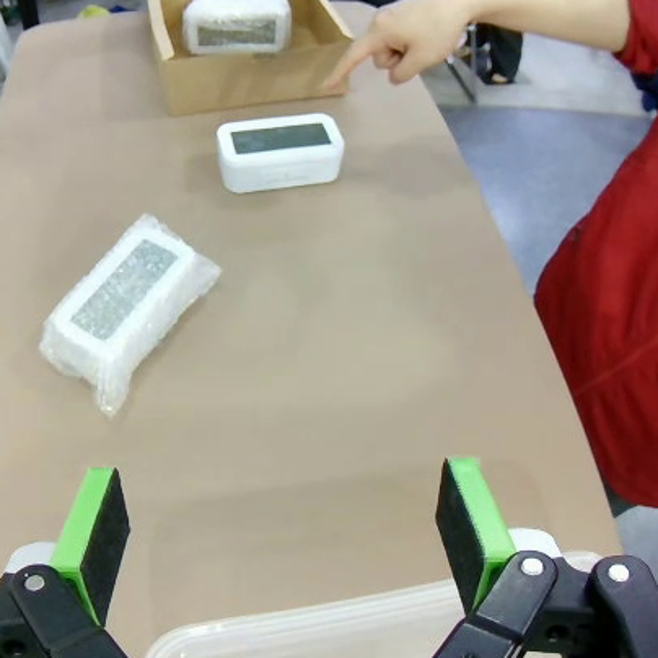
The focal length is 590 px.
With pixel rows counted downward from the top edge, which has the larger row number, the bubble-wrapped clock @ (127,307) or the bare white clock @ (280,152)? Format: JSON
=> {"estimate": "the bubble-wrapped clock"}
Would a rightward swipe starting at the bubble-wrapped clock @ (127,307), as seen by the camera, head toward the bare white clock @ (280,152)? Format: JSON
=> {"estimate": "yes"}
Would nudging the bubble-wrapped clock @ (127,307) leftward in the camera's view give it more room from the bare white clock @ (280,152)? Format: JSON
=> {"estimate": "yes"}
